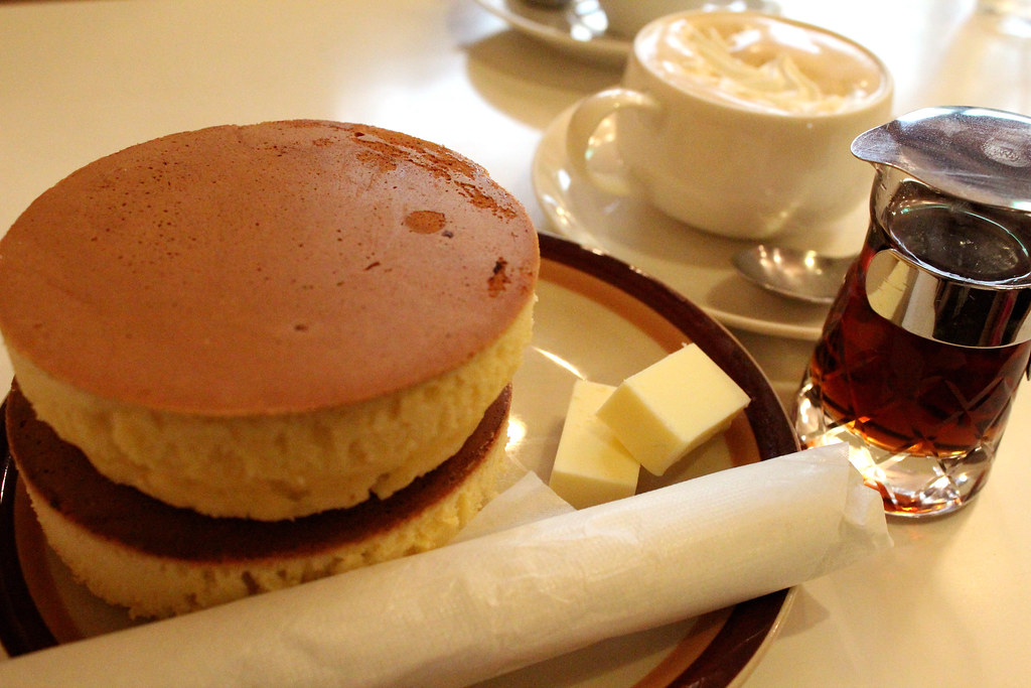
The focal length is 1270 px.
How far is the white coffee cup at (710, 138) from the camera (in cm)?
36.7
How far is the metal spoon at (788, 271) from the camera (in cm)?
36.1
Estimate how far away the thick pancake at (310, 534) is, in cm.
25.2
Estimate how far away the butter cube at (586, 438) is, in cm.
28.8
